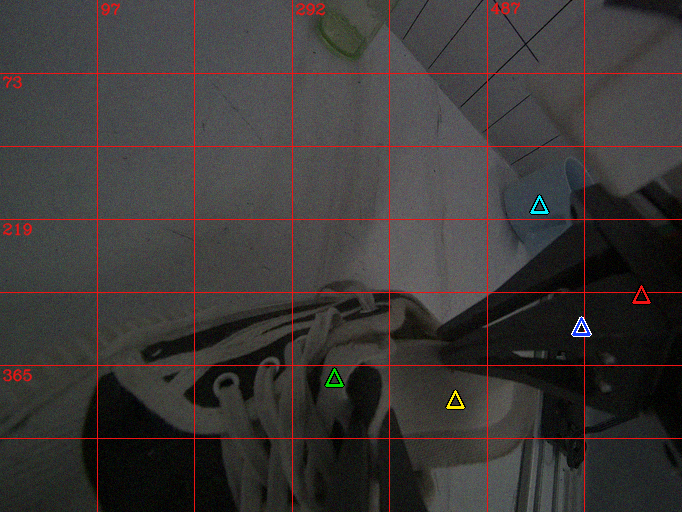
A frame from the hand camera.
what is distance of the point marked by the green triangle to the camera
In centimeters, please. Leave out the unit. 8.6
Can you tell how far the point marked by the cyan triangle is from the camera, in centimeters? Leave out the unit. 34.5
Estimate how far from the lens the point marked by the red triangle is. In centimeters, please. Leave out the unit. 8.4
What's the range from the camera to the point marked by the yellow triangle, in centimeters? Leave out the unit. 13.2
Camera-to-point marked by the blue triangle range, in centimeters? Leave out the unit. 9.0
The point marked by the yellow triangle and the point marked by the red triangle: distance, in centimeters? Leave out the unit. 8.3
